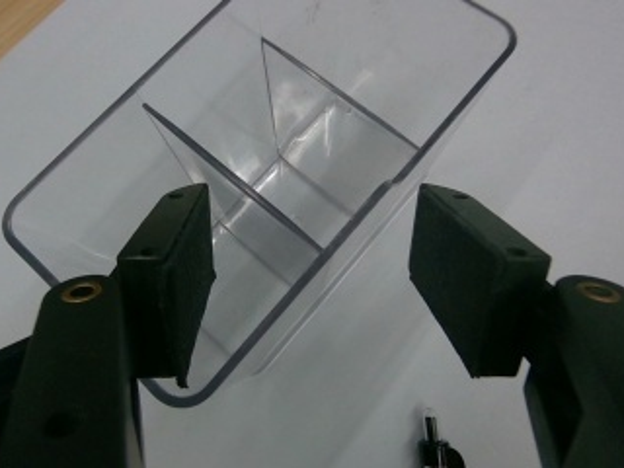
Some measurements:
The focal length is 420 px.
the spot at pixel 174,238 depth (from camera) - 8.0 centimetres
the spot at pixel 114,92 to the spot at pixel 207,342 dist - 13.9 centimetres
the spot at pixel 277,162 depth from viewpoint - 20.6 centimetres
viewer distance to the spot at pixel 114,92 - 21.6 centimetres
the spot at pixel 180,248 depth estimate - 8.0 centimetres
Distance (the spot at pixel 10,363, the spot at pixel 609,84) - 26.2 centimetres
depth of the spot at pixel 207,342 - 18.3 centimetres
